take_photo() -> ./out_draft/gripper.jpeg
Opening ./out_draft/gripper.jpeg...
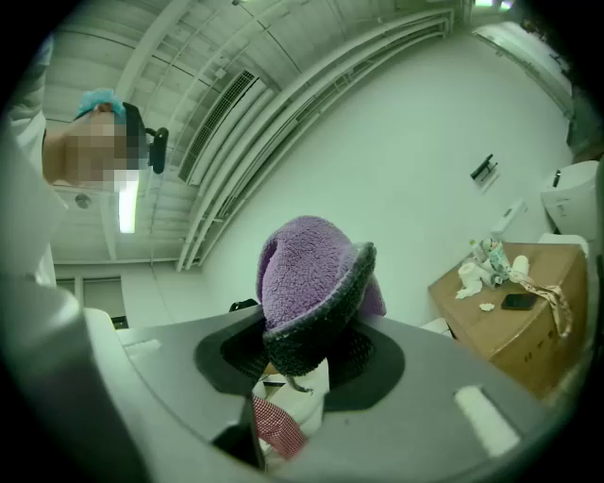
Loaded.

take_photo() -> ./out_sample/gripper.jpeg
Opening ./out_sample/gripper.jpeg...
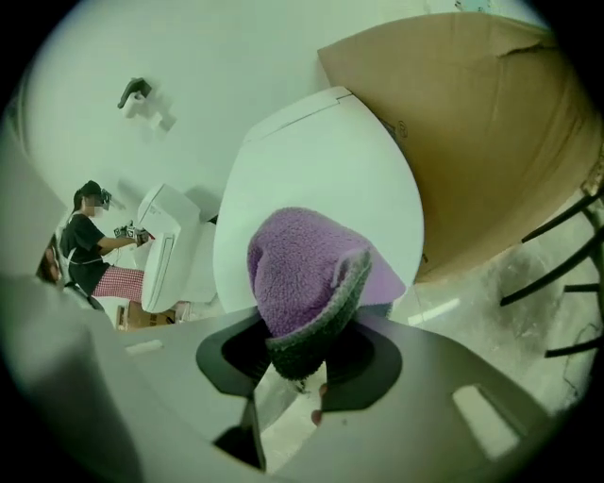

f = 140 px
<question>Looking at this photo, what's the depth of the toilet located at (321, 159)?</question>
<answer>The toilet located at (321, 159) has a depth from the camera of 9.0 inches.</answer>
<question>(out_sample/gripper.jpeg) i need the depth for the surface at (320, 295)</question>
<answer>Relative to the camera, the surface at (320, 295) sits at a depth of 2.8 inches.</answer>
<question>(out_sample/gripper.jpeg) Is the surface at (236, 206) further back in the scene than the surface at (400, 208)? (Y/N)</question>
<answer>Y</answer>
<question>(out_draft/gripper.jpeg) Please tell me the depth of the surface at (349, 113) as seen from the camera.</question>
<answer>The surface at (349, 113) sits 45.3 inches from the camera.</answer>
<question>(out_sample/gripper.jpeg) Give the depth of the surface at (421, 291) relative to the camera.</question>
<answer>The distance between the lens and the surface at (421, 291) is 17.4 inches.</answer>
